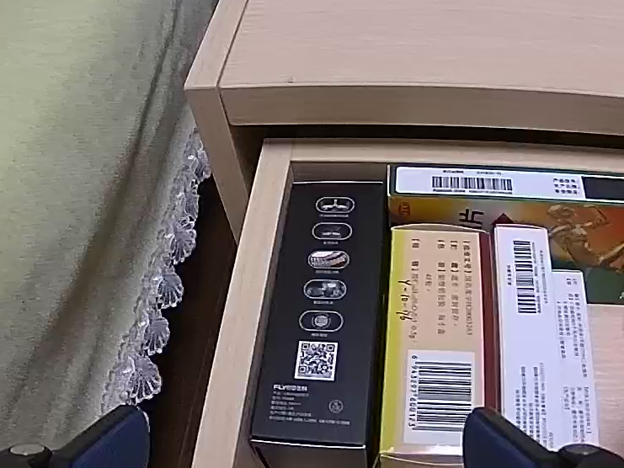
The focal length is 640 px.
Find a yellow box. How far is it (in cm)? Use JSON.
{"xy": [431, 360], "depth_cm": 23.3}
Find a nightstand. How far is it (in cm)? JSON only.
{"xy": [515, 0], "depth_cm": 30.6}
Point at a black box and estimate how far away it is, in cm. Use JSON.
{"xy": [317, 328], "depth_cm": 24.1}
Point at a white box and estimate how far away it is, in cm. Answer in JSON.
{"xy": [543, 328], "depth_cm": 24.0}
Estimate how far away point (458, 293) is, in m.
0.25
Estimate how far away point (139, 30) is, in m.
0.50
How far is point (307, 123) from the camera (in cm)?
28.8
